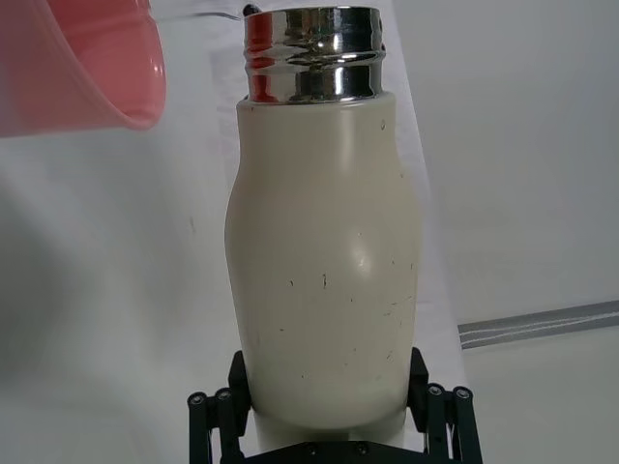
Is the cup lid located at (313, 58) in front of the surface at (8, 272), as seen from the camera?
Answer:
Yes
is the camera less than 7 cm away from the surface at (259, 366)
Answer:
No
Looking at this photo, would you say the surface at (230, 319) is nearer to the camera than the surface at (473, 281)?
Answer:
Yes
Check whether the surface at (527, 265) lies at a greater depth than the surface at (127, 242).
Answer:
Yes
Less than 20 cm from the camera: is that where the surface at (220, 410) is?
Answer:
Yes
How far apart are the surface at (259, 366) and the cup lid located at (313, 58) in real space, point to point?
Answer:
About 10.6 cm
